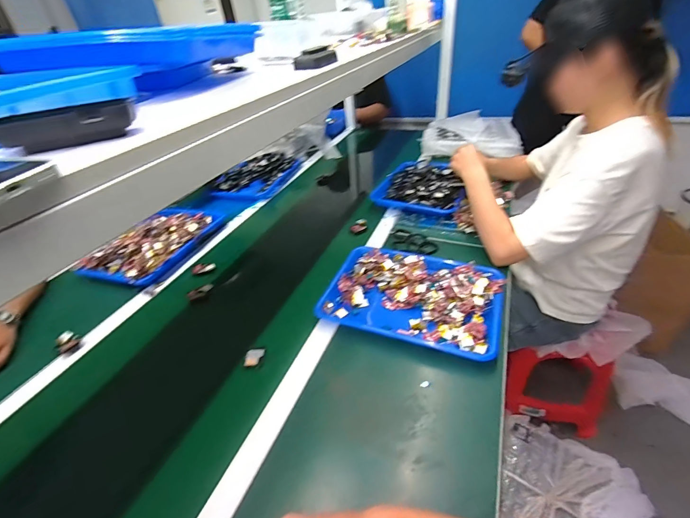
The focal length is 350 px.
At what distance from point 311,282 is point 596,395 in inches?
36.59

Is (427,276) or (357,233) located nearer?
(427,276)

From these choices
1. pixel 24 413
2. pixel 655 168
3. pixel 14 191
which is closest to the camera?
pixel 14 191

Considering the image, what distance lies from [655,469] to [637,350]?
1.440 feet

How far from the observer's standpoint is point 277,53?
1178 mm

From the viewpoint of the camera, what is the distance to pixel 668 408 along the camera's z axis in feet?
3.751

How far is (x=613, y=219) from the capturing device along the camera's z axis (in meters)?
0.701

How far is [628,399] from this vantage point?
1175 millimetres

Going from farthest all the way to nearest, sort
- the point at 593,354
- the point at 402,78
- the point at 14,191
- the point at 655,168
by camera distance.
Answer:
the point at 402,78
the point at 593,354
the point at 655,168
the point at 14,191

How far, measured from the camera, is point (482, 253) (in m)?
0.803

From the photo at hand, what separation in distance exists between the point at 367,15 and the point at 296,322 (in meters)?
1.041

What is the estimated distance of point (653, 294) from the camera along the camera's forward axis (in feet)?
4.295

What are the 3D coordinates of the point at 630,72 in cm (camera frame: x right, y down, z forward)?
(55.4, -36.1, 67.2)

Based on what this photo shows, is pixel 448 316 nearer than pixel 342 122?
Yes

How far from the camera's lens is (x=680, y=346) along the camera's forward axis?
1.260 m

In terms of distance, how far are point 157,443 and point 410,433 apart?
468mm

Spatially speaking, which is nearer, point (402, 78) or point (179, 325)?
point (179, 325)

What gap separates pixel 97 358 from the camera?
2.348 ft

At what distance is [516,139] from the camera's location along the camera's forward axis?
1237 millimetres

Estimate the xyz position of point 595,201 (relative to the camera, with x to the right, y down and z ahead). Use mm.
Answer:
(493, -113, 680)

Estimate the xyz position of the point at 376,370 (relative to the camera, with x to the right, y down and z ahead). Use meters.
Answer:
(0.054, 0.193, 0.597)

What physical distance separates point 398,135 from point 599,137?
4.527 ft

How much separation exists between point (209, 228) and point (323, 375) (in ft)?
1.940
